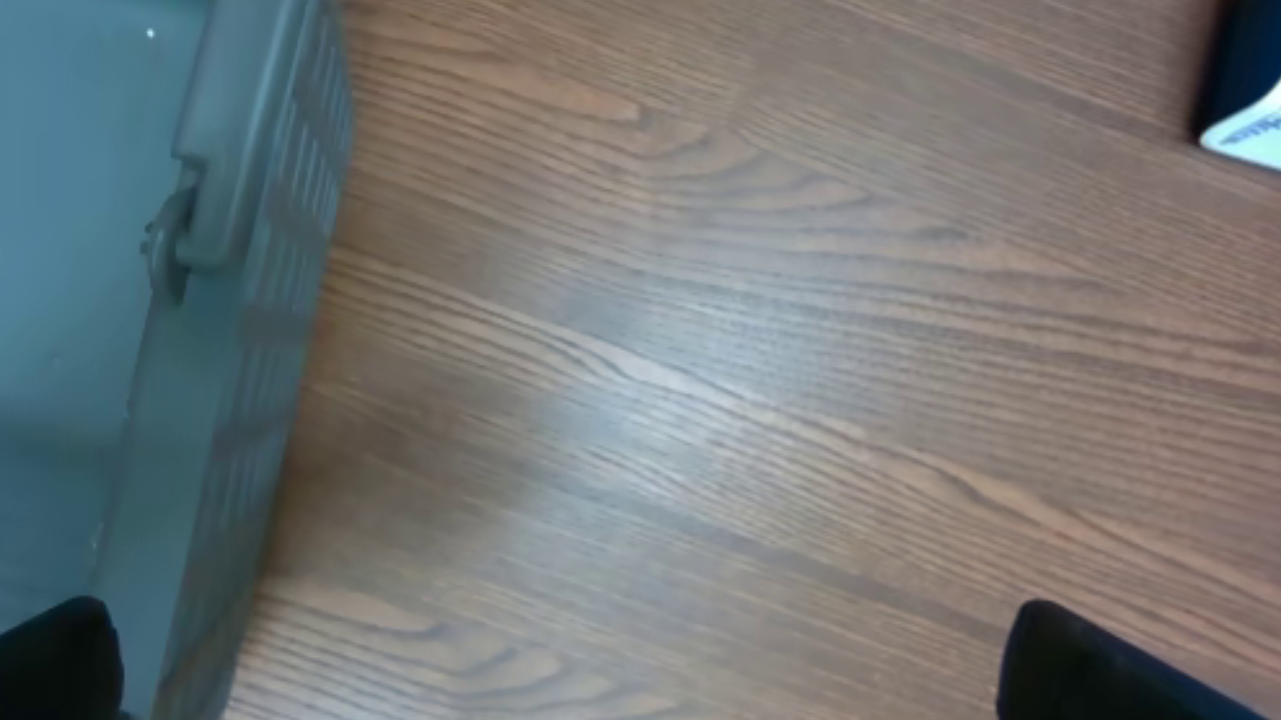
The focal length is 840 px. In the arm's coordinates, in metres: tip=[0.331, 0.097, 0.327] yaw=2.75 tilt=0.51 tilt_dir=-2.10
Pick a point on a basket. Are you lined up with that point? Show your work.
Basket: at (16, 84)
Going straight down, the gripper lands at: (491, 445)
Gap right in the image ≈ -0.234 m
Gap up in the image ≈ 0.173 m
Image right, in the arm's axes = (cos(yaw), sin(yaw)) = (cos(2.75), sin(2.75)) = (-0.924, 0.382)
Image up, in the arm's axes = (-sin(yaw), cos(yaw)) = (-0.382, -0.924)
Move = gap right × image right + gap up × image up = -0.234 × (-0.924, 0.382) + 0.173 × (-0.382, -0.924) = (0.150, -0.249) m
Target = tip + move = (0.331, 0.097) + (0.150, -0.249) = (0.481, -0.152) m
Distance to move = √(0.150² + (-0.249)²) = 0.291 m
Lined up (within 0.02 m)? 0.291 ≥ 0.02, so no
